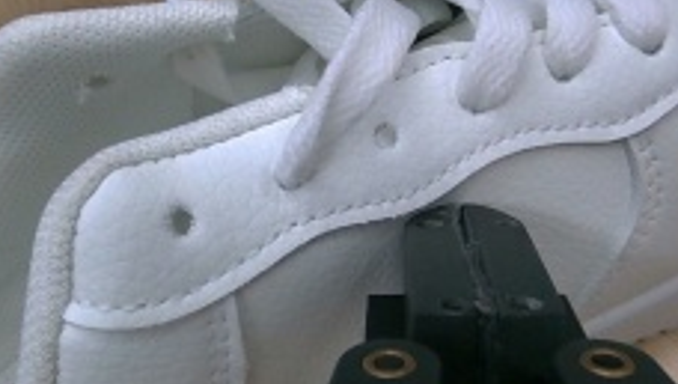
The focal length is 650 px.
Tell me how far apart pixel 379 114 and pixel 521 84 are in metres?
0.024

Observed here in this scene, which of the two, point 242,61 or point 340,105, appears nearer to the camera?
point 340,105

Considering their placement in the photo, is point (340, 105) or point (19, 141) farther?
point (19, 141)

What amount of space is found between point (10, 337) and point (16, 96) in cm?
7.0

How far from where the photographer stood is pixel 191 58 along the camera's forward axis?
4.41 inches

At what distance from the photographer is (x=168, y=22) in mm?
107

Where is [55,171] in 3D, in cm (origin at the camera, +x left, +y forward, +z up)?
(5.1, 12.2, 0.4)

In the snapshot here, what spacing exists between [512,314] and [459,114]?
0.036 m

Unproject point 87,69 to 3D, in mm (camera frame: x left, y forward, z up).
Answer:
(39, 108, 19)

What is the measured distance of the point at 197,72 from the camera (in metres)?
0.114

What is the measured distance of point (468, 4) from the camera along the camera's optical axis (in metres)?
0.106

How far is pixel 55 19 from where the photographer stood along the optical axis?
0.104 meters

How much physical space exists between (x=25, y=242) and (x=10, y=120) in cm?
3.2

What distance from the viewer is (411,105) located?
0.320 feet

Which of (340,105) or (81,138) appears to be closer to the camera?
(340,105)

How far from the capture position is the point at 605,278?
0.096 meters

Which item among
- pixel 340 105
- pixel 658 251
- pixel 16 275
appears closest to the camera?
pixel 340 105

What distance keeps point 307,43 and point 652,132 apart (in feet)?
0.196

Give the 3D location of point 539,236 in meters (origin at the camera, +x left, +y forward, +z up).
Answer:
(-0.029, 0.091, -0.006)

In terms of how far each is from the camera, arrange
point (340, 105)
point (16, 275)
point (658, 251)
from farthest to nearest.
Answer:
point (16, 275)
point (658, 251)
point (340, 105)

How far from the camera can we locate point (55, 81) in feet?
0.356

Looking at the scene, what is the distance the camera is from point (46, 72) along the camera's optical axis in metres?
0.107
